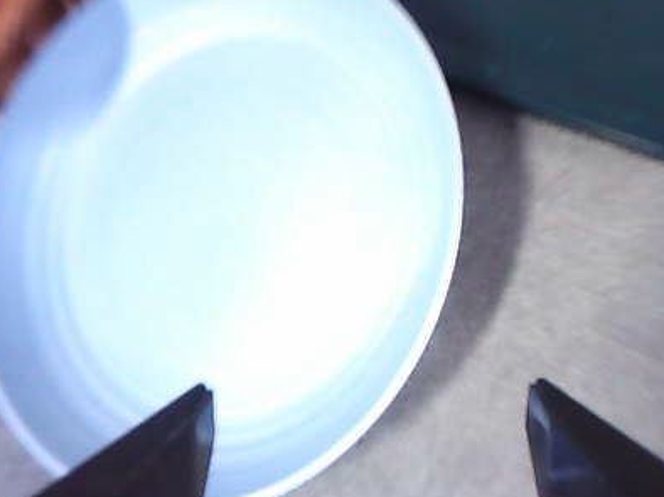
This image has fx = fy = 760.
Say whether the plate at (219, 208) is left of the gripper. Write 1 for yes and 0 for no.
1

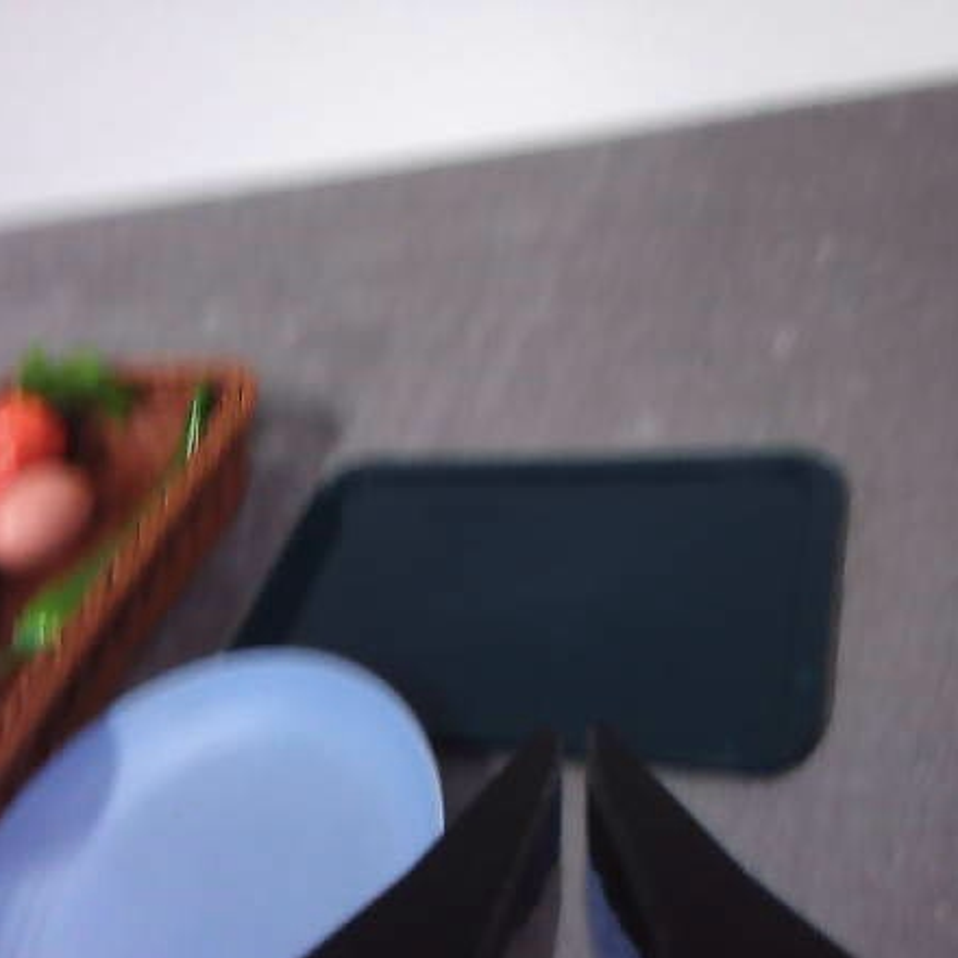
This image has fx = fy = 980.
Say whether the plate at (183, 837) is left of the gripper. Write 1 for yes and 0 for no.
1

